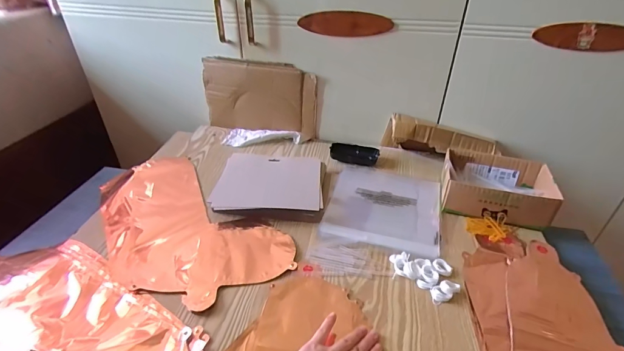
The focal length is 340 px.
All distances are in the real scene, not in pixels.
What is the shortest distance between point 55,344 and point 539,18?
1.284 metres

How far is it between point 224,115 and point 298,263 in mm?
504

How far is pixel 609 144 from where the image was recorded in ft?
2.504

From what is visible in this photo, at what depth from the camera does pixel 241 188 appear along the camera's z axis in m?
0.662

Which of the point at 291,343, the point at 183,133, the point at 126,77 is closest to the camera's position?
the point at 291,343

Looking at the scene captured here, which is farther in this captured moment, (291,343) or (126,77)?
(126,77)

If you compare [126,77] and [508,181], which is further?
[126,77]

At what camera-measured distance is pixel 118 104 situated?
44.49 inches

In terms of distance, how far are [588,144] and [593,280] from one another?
0.402 m

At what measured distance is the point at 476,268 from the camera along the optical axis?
530 millimetres

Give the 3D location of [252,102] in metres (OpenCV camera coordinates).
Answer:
(-0.149, -0.182, 0.857)

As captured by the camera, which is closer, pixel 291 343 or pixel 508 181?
pixel 291 343

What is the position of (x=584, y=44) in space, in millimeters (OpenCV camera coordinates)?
(525, -253, 657)

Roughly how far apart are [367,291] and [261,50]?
574 mm

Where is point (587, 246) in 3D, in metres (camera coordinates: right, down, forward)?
(0.457, 0.118, 0.566)

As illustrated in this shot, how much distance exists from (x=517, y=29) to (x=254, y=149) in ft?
2.003

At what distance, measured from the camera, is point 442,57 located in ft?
2.394

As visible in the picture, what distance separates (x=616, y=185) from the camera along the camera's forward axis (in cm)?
79.3

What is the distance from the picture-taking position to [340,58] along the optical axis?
0.766m

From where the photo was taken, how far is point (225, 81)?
2.771ft

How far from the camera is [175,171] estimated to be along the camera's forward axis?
745mm

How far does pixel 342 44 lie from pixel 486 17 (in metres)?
0.585

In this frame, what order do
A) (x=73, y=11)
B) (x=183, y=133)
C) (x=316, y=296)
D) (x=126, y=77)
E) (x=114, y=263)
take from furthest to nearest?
(x=126, y=77)
(x=73, y=11)
(x=183, y=133)
(x=114, y=263)
(x=316, y=296)
